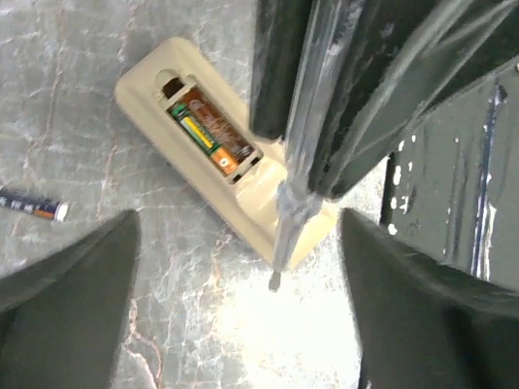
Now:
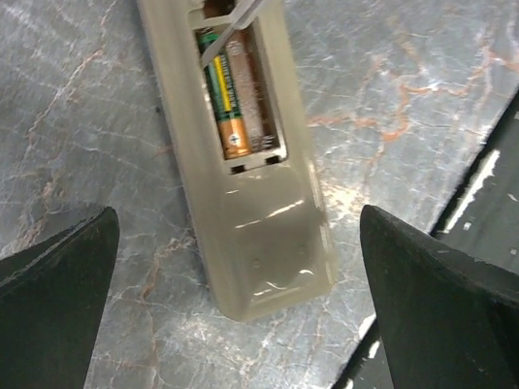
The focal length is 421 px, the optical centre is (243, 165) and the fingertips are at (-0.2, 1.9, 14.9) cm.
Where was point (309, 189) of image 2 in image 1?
[287, 165]
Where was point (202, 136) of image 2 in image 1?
[203, 168]
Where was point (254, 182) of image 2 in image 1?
[251, 181]
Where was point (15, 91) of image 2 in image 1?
[77, 196]
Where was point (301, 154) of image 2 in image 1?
[270, 146]
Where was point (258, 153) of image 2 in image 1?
[243, 161]
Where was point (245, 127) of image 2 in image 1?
[227, 150]
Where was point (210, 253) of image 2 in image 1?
[245, 237]
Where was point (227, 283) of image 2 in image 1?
[268, 249]
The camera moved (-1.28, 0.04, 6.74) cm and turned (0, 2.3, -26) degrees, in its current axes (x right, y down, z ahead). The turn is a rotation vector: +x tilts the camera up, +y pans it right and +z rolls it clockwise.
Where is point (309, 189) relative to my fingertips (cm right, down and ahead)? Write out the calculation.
Match in image 1: (287, 165)
Lens distortion: small
Without the rotation = (287, 165) rotated by (0, -2.3, 26) degrees = (266, 180)
Disparity in x = 266 - 309 = -43 px
Pixels from centre = 266 - 243 = 23 px
Depth = (focal length × move right - pixels from centre × move ahead) / disparity = (421 × (-1.28) - 23 × 6.74) / (-43) = (-538.88 - 155.02) / (-43) = -693.9 / (-43) = 16.1 cm
Right of the camera = (x - centre x) × depth / focal length = (309 - 243) × 16.1 / 421 = 2.5 cm
Down from the camera = (y - centre y) × depth / focal length = (189 - 165) × 16.1 / 421 = 0.9 cm
Offset = (right, down, depth) - fingertips = (2.5, 0.9, 16.1) - (-0.2, 1.9, 14.9) = (2.7, -1.0, 1.2) cm
Between the fingers? maybe
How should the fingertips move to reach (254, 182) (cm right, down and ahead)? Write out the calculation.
Match in image 1: (251, 181)
Lens distortion: small
Without the rotation = (251, 181) rotated by (0, -2.3, 26) degrees = (227, 179)
Disparity in x = 227 - 254 = -27 px
Pixels from centre = 227 - 243 = -16 px
Depth = (focal length × move right - pixels from centre × move ahead) / disparity = (421 × (-1.28) - (-16) × 6.74) / (-27) = (-538.88 - (-107.84)) / (-27) = -431.04 / (-27) = 16.0 cm
Right of the camera = (x - centre x) × depth / focal length = (254 - 243) × 16.0 / 421 = 0.4 cm
Down from the camera = (y - centre y) × depth / focal length = (182 - 165) × 16.0 / 421 = 0.6 cm
Offset = (right, down, depth) - fingertips = (0.4, 0.6, 16.0) - (-0.2, 1.9, 14.9) = (0.6, -1.3, 1.1) cm
Between the fingers? no
